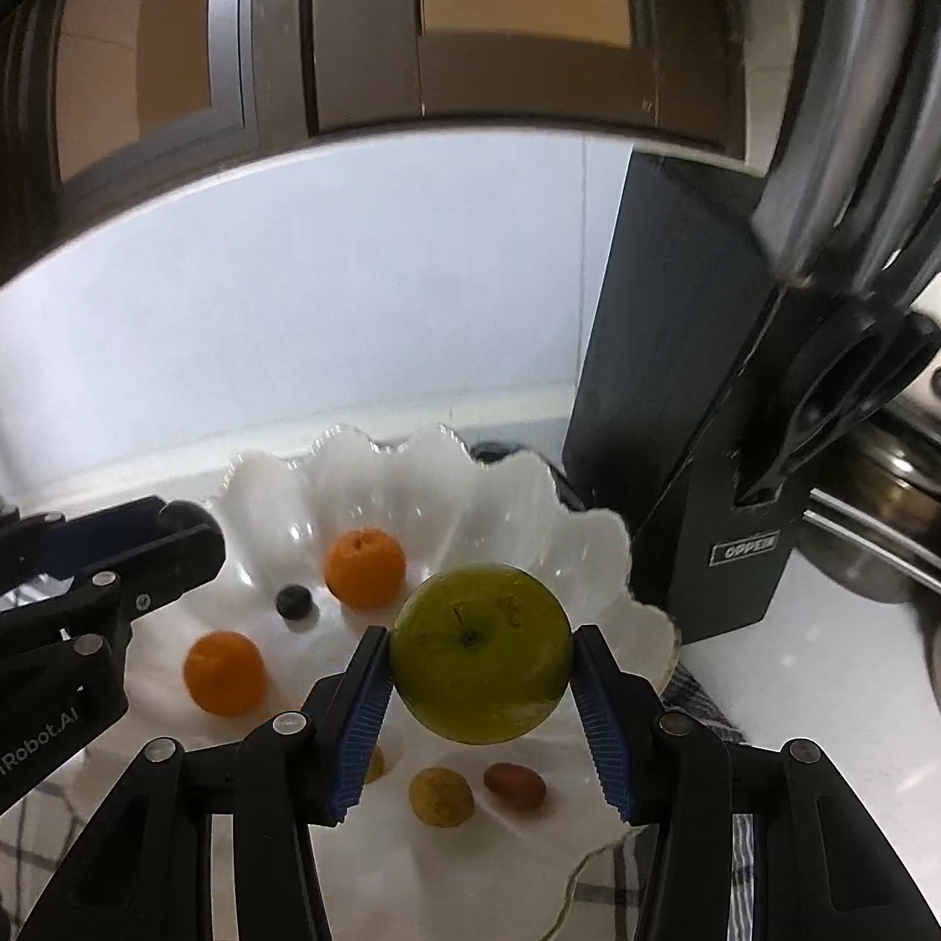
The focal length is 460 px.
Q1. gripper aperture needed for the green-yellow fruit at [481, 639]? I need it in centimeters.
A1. Something like 4.4 cm.

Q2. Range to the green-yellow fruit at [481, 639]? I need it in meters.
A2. Close to 0.102 m.

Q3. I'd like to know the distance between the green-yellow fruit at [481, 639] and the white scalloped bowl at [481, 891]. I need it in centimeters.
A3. It's about 11.0 cm.

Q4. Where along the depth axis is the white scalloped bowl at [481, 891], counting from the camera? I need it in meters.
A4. The depth is 0.123 m.

